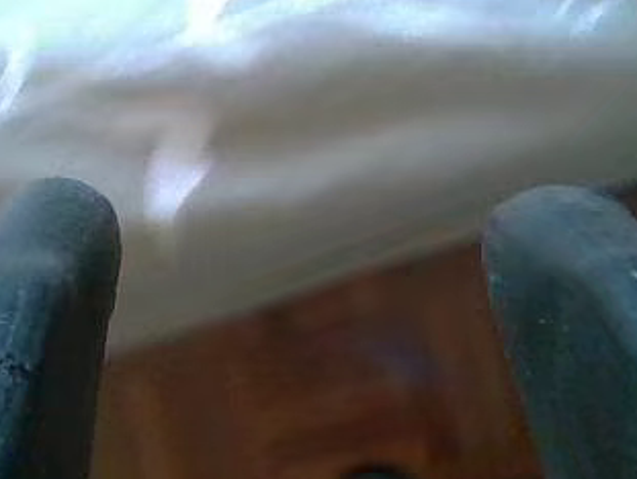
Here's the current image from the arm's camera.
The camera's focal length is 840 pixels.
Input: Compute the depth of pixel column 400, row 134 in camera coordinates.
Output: 0.264 metres
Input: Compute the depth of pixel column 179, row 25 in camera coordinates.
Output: 0.250 metres
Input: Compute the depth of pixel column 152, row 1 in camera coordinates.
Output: 0.249 metres
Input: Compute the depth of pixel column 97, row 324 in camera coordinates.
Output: 0.088 metres
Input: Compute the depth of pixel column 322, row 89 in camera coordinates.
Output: 0.255 metres
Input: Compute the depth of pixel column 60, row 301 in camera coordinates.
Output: 0.071 metres
